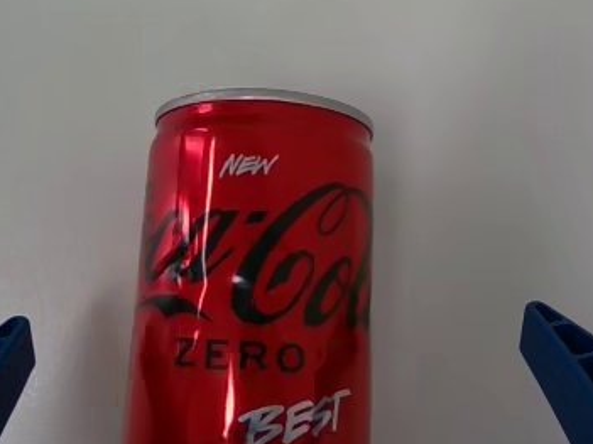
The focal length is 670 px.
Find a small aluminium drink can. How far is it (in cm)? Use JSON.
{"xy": [250, 384], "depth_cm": 12.1}
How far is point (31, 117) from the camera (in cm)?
17.9
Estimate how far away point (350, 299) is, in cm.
13.3
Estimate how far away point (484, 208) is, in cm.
18.5
